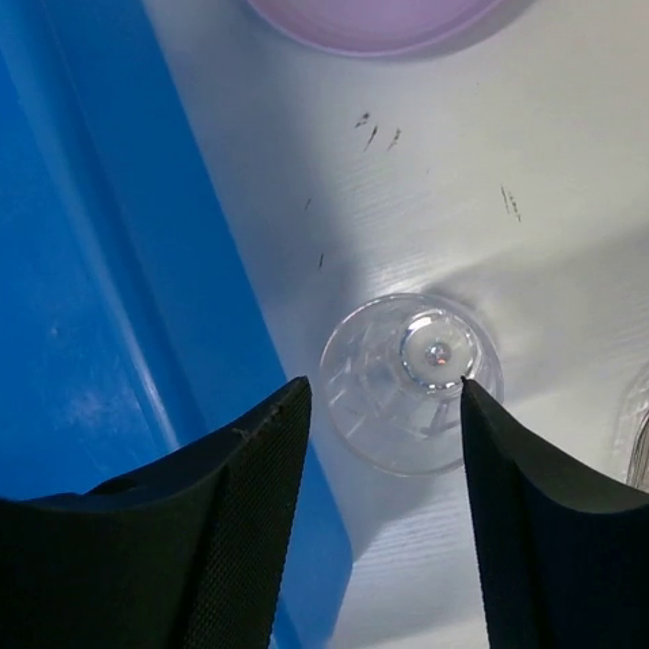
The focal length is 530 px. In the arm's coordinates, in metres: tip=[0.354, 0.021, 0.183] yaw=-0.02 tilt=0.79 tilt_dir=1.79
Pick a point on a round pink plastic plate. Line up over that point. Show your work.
Round pink plastic plate: at (358, 27)
Where the gripper would land: (465, 322)
Gap right in the picture: about -0.062 m
Gap up in the picture: about 0.169 m
Picture right, in the arm's axes = (cos(yaw), sin(yaw)) = (cos(-0.02), sin(-0.02)) = (1.000, -0.020)
Picture up, in the arm's axes = (-sin(yaw), cos(yaw)) = (0.020, 1.000)
Move = gap right * picture right + gap up * picture up = -0.062 * (1.000, -0.020) + 0.169 * (0.020, 1.000) = (-0.059, 0.170) m
Target = tip + move = (0.354, 0.021) + (-0.059, 0.170) = (0.295, 0.191) m
Distance to move = sqrt((-0.059)^2 + 0.170^2) = 0.180 m
Lined up before the move (within 0.02 m)? 0.180 >= 0.02, so no
